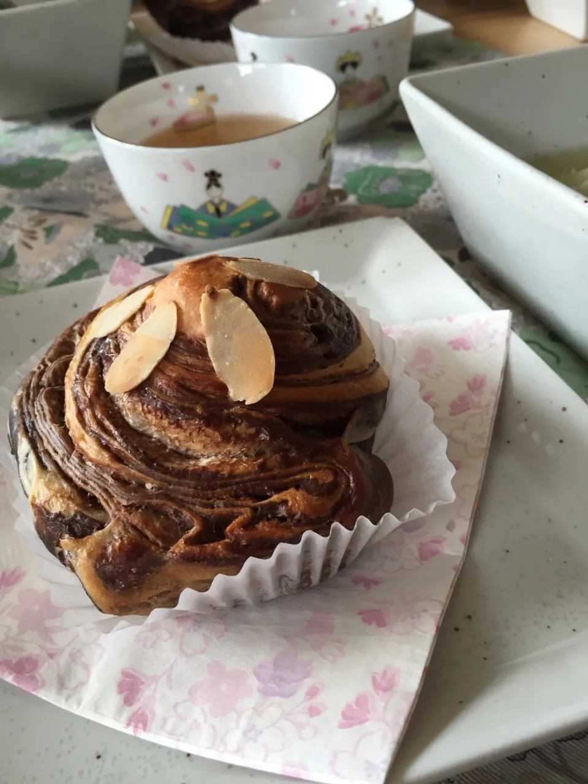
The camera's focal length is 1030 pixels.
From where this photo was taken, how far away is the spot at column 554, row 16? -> 481 mm
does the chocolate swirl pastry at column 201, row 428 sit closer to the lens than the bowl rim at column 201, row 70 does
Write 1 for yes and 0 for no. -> 1
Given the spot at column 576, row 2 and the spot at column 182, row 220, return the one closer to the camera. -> The spot at column 182, row 220
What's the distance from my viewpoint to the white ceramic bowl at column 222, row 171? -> 322 mm
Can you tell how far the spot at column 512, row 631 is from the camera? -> 240 mm
